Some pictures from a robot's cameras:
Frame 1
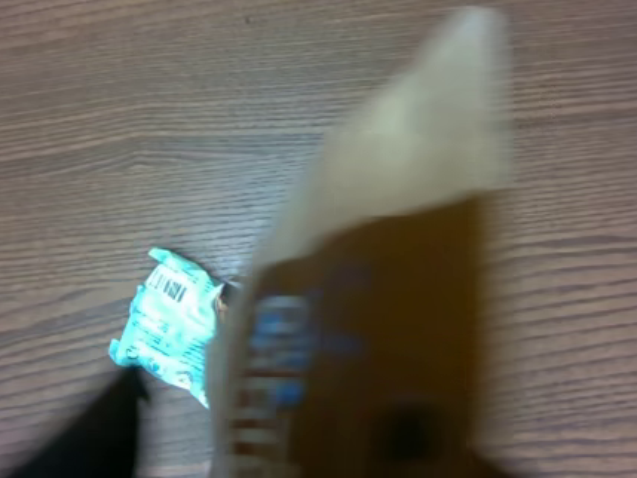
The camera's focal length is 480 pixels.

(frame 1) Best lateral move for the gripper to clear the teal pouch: right.
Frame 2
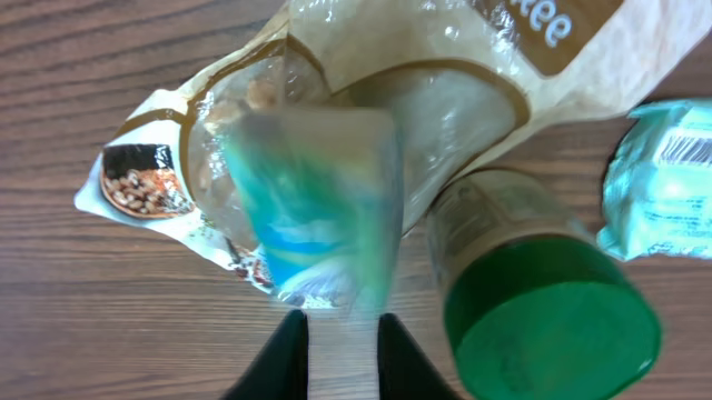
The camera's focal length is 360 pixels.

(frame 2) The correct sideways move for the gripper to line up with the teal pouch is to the right.
